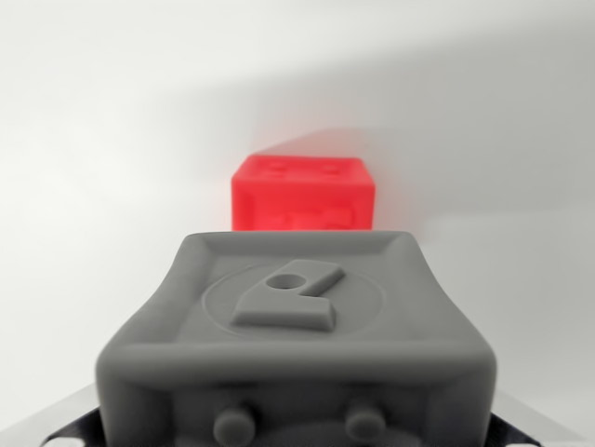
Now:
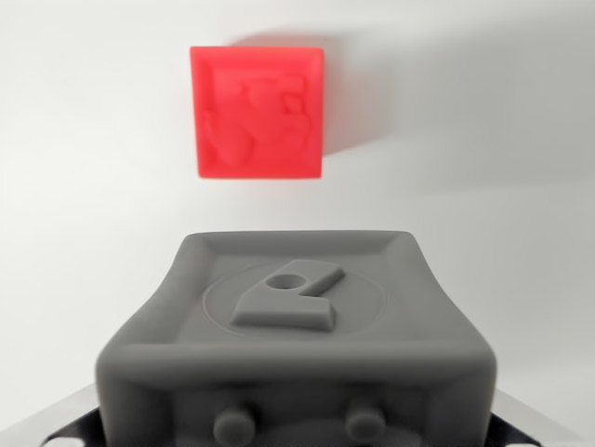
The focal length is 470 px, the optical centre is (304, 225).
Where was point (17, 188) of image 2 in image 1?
[30, 284]
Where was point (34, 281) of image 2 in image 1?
[45, 377]
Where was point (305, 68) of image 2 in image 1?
[354, 201]
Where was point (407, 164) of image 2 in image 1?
[448, 272]
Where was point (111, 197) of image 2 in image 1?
[130, 296]
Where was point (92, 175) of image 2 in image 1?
[111, 273]
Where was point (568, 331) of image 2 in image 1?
out of view
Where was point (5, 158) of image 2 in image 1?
[18, 254]
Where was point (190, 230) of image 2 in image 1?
hidden
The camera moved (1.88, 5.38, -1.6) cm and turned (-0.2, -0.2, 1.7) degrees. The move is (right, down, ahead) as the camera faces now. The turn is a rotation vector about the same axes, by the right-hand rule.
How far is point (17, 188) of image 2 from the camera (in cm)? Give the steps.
Same point in image 1: (30, 284)
Lens distortion: small
Without the rotation = (30, 284) rotated by (0.2, 0.2, -1.7) degrees = (34, 290)
Shift in y = 290 - 188 = 102 px
Pixels from centre = 290 - 225 = 65 px
Depth = (focal length · move down - pixels from centre · move ahead) / shift = (470 · 5.38 - 65 · (-1.6)) / 102 = (2528.6 - (-104)) / 102 = 2632.6 / 102 = 25.8 cm
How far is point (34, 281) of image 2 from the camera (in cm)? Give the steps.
Same point in image 1: (45, 377)
Lens distortion: small
Without the rotation = (45, 377) rotated by (0.2, 0.2, -1.7) degrees = (52, 382)
Shift in y = 382 - 281 = 101 px
Pixels from centre = 382 - 225 = 157 px
Depth = (focal length · move down - pixels from centre · move ahead) / shift = (470 · 5.38 - 157 · (-1.6)) / 101 = (2528.6 - (-251.2)) / 101 = 2779.8 / 101 = 27.5 cm
